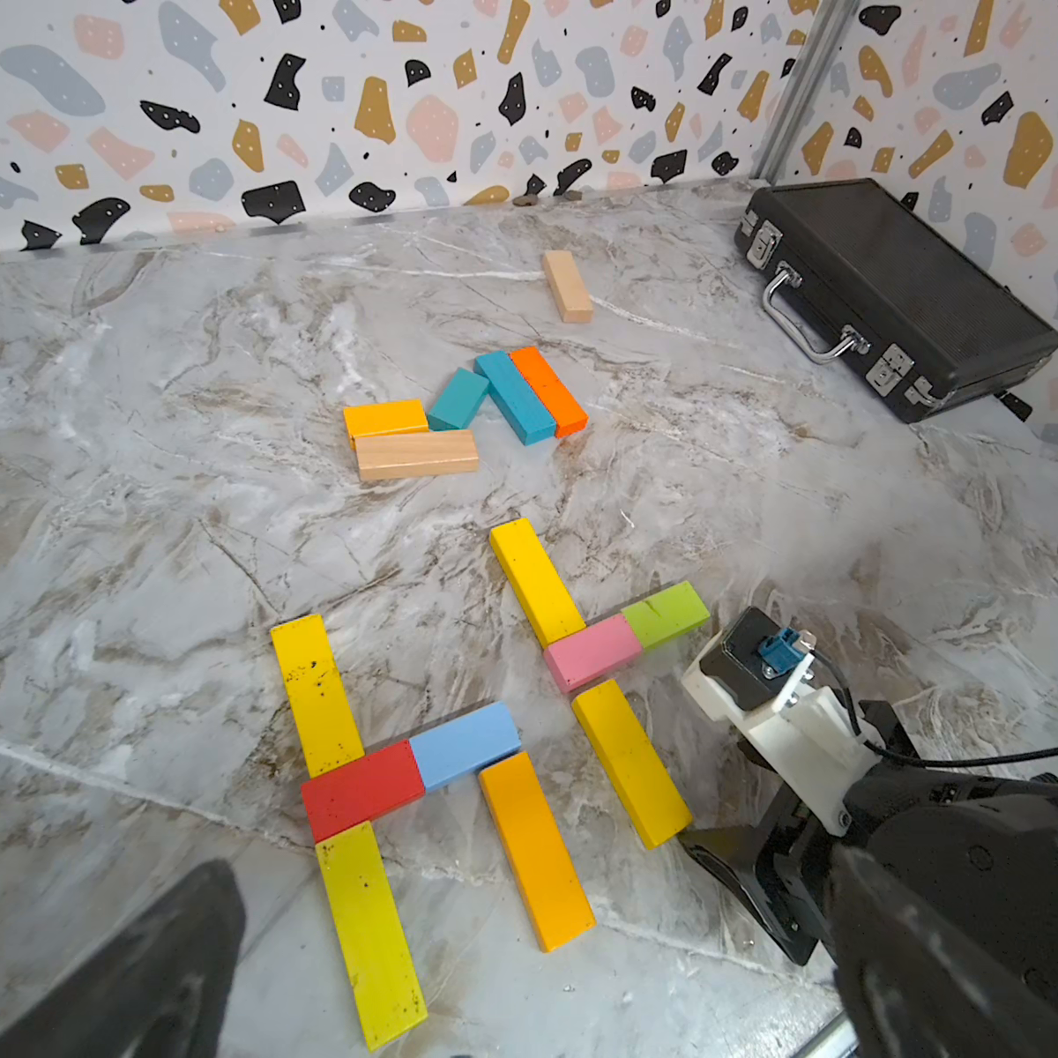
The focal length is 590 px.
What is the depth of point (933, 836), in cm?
17.9
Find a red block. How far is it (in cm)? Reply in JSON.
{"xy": [375, 784], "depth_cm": 32.1}
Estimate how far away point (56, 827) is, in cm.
29.8
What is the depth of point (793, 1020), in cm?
31.3
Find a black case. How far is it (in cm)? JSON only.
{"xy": [957, 339], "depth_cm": 56.5}
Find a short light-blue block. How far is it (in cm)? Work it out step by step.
Pixel: (474, 740)
Edges: (417, 765), (513, 724)
Span in the image = sqrt((513 - 417)^2 + (765 - 724)^2) = 104 px
Physical span: about 5.8 cm
Depth = focal length * physical span / span in the image = 590 * 5.8 / 104 = 32.9 cm
